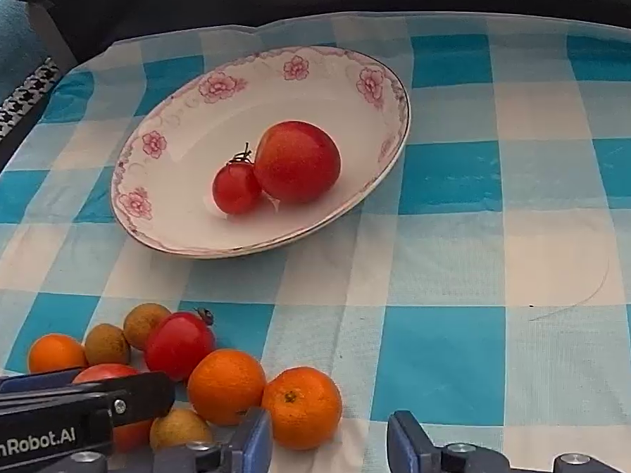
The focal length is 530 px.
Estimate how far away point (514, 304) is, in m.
0.229
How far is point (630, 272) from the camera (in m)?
0.218
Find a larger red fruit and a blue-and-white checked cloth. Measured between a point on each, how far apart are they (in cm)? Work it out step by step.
Larger red fruit: pixel (296, 155), depth ~ 26.3 cm
Blue-and-white checked cloth: pixel (582, 264), depth ~ 22.9 cm
Offset in the image plane ~ 14.9 cm
Depth offset = 26.3 - 22.9 = 3.4 cm
Distance = sqrt(offset in the image plane**2 + depth offset**2) = sqrt(14.9**2 + 3.4**2) = 15.3 cm
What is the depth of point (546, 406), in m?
0.199
